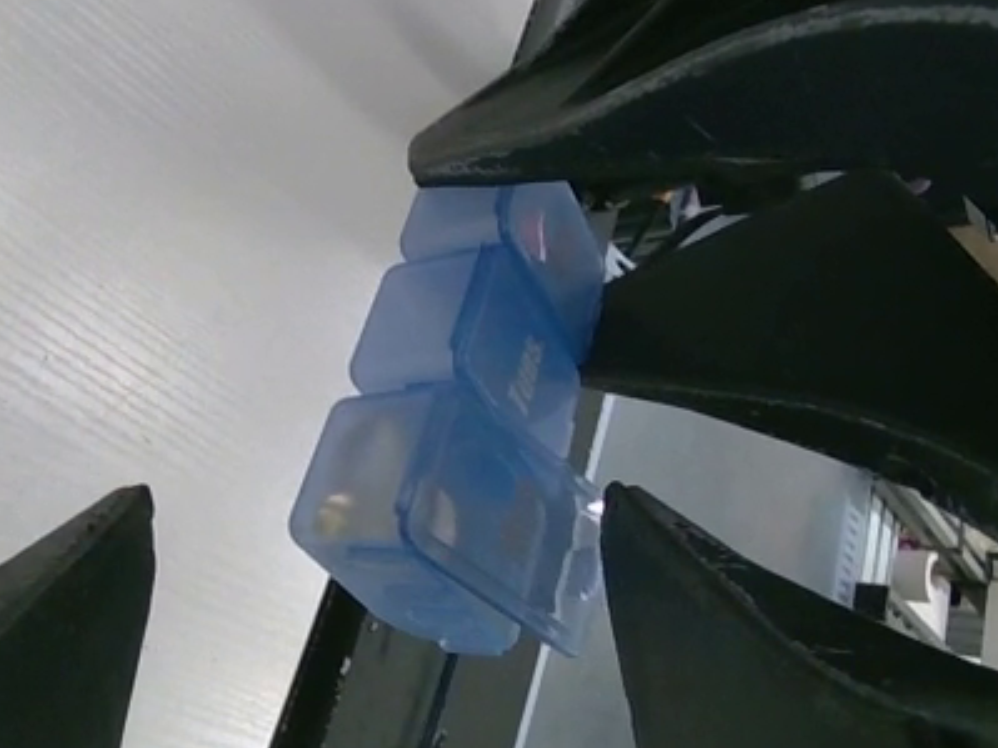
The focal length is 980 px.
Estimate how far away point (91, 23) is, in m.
0.336
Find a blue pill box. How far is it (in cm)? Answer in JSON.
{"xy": [438, 516], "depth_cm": 13.7}
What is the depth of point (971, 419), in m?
0.131
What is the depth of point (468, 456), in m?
0.144
